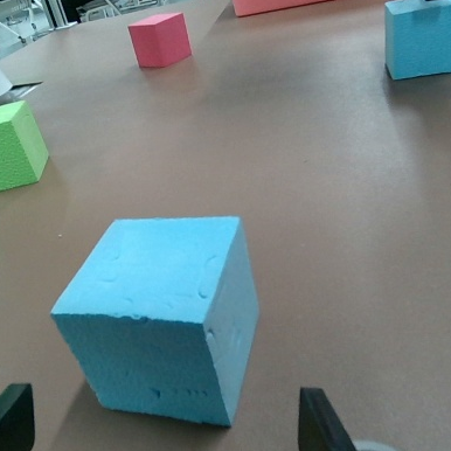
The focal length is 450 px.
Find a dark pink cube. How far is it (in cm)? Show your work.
Location: (159, 37)
Edge pixels: (133, 47), (187, 33)
Apparent span = √((187 - 133)² + (47 - 33)²) = 56 px
Physical span ≈ 8.4 cm
Distance from the camera = focal length · physical span / apparent span = 450 · 8.4 / 56 = 67.5 cm
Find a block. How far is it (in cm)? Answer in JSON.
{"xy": [157, 314], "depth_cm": 15.3}
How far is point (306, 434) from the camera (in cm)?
13.7
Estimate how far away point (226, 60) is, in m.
0.622
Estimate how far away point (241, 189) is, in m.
0.328
